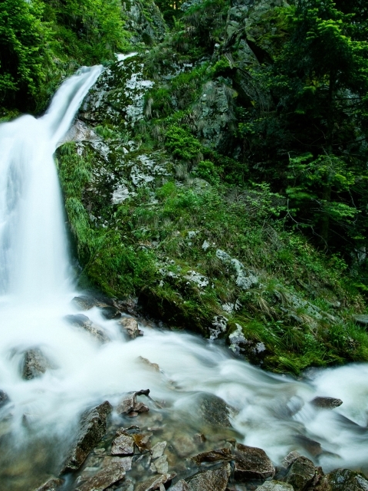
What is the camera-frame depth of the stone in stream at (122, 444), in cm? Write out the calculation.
Edges: (111, 445), (135, 445)
True span parallel to the image plane ≈ 21.8 cm
Apparent span = 135 - 111 = 24 px
Focal length ≈ 340 px
Distance = focal length × true span / apparent span = 340 × 21.8 / 24 = 308.8 cm
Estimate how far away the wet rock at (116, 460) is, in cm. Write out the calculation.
Edges: (103, 460), (131, 463)
True span parallel to the image plane ≈ 25.2 cm
Apparent span = √((131 - 103)² + (463 - 460)²) = 28 px
Distance = focal length × true span / apparent span = 340 × 25.2 / 28 = 306.0 cm
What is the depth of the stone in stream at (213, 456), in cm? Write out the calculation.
Edges: (190, 459), (231, 453)
True span parallel to the image plane ≈ 38.0 cm
Apparent span = √((231 - 190)² + (459 - 453)²) = 41 px
Distance = focal length × true span / apparent span = 340 × 38.0 / 41 = 315.1 cm
